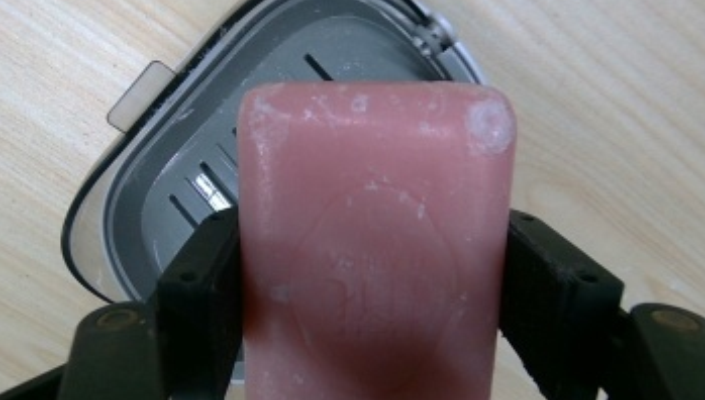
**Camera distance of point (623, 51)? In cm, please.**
16.6 centimeters

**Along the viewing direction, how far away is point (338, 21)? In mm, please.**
136 millimeters

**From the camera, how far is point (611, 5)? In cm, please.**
16.1 centimeters

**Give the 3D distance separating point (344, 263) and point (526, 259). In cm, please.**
3.3 centimeters

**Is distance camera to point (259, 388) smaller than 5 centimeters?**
No

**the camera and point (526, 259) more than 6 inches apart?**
No

